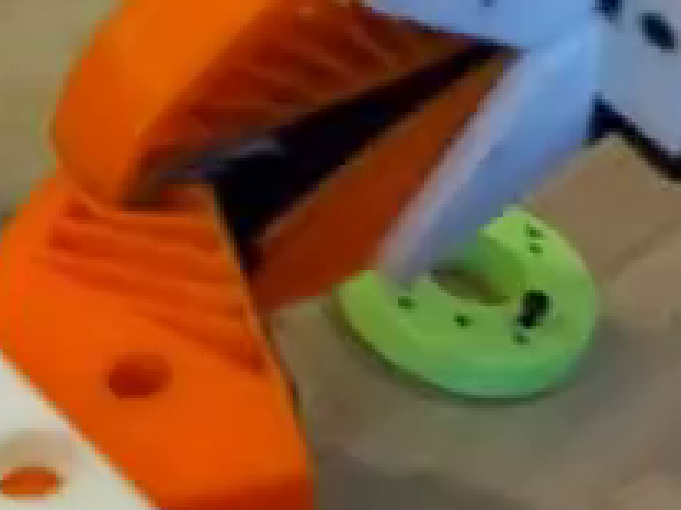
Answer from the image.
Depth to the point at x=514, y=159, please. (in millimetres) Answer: Depth: 227 mm.
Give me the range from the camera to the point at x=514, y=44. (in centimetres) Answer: Roughly 20.0 cm.
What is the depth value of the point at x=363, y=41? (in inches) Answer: Somewhere near 7.1 in.
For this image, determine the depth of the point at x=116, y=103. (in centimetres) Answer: About 16.5 cm.
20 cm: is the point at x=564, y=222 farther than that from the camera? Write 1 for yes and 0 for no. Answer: 1
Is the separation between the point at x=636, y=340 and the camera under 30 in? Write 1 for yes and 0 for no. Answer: 1
